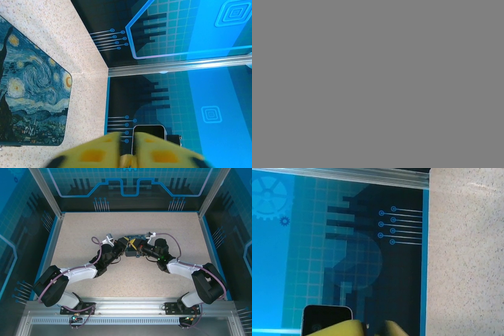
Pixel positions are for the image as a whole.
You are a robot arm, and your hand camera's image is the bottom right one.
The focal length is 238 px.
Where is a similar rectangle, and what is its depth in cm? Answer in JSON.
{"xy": [326, 315], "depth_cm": 20.5}
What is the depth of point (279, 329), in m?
0.676
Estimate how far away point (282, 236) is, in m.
0.707
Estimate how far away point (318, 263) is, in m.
0.714
